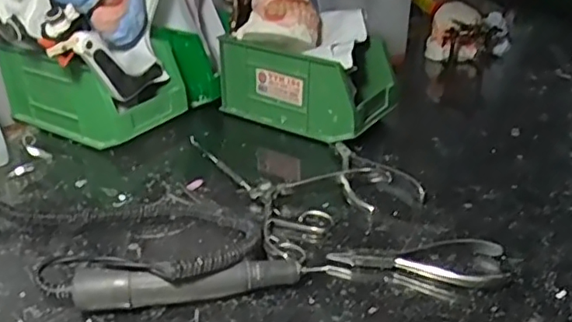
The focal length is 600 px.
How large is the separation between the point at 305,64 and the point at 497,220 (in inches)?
9.29

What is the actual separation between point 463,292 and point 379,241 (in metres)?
0.076

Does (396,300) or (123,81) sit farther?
(123,81)

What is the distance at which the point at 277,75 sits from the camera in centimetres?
62.5

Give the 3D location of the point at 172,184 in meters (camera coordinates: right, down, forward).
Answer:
(-0.101, 0.021, 0.537)

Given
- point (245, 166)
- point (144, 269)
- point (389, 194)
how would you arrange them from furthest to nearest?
point (245, 166) → point (389, 194) → point (144, 269)

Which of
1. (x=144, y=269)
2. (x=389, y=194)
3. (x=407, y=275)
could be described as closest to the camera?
(x=144, y=269)

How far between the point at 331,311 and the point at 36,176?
12.36 inches

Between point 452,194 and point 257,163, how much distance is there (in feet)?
0.783

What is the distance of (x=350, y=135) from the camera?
0.593 m

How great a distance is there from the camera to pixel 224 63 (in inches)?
25.85

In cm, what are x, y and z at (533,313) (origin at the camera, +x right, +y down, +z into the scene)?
(16.3, 10.0, 39.6)

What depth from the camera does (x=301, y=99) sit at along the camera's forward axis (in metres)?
0.620

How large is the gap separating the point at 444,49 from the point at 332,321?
551 millimetres

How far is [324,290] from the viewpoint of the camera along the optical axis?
0.418m

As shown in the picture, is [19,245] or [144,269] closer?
[144,269]

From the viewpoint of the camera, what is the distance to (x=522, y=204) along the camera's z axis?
515mm

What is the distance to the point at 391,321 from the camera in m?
0.390

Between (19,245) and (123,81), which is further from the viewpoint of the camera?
(123,81)

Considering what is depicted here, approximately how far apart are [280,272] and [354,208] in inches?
4.96

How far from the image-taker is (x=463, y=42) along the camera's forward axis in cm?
83.5

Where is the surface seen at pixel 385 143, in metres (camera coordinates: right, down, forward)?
(0.111, -0.019, 0.669)

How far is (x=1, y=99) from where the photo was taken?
2.125 ft
